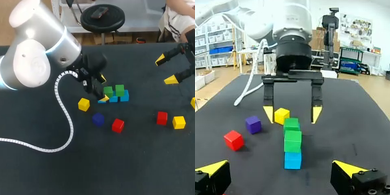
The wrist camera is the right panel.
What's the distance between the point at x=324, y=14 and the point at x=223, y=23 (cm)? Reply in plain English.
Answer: Measured in 3D, the distance from the point at x=324, y=14 to the point at x=223, y=23 is 316.6 cm.
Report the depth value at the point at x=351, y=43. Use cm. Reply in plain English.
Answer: The distance between the lens and the point at x=351, y=43 is 406.2 cm.
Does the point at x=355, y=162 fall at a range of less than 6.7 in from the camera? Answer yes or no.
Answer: No
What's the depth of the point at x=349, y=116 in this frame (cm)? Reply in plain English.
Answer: Relative to the camera, the point at x=349, y=116 sits at a depth of 42.0 cm.
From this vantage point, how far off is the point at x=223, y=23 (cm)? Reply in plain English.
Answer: In camera coordinates, the point at x=223, y=23 has a depth of 374.5 cm.
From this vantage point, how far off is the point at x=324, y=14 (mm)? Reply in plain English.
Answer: Looking through the camera, the point at x=324, y=14 is about 3748 mm away.
